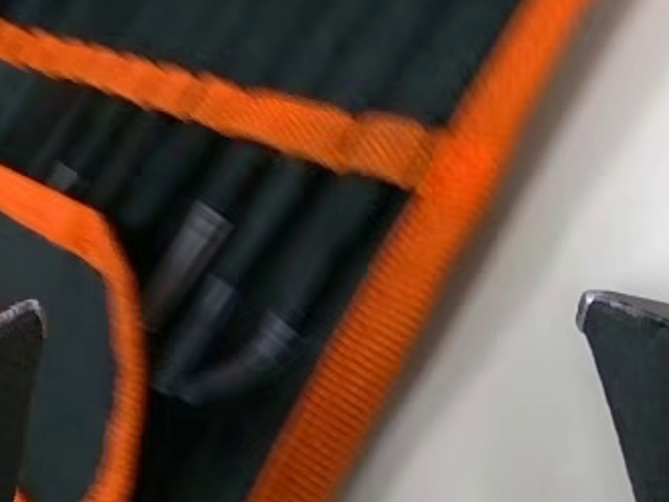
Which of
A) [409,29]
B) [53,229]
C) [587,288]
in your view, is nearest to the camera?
[587,288]

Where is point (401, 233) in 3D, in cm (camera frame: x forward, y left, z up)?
(12.0, -1.0, 0.2)

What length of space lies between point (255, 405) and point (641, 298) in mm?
56

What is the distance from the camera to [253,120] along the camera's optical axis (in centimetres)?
14.6

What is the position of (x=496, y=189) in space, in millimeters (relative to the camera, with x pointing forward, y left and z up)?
(125, -24, 9)

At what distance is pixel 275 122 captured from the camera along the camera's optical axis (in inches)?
5.58

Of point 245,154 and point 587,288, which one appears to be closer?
point 587,288

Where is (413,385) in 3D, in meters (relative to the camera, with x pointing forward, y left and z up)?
(0.120, -0.011, -0.020)

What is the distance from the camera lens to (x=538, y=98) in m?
0.127

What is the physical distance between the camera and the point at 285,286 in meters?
0.126

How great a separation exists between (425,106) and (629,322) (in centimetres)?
4.8

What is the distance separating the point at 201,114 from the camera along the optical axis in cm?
15.6

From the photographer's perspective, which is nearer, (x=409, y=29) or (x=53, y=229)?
(x=409, y=29)

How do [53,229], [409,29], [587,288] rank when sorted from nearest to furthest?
[587,288]
[409,29]
[53,229]

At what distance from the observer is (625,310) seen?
0.096 m

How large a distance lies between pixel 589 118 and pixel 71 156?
0.113m

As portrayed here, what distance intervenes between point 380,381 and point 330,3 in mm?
74

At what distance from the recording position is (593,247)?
11.4 cm

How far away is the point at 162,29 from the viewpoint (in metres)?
0.179

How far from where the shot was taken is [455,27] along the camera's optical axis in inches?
5.11

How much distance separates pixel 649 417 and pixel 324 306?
49 millimetres

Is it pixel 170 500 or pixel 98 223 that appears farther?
pixel 98 223

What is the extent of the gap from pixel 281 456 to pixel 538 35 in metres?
0.072
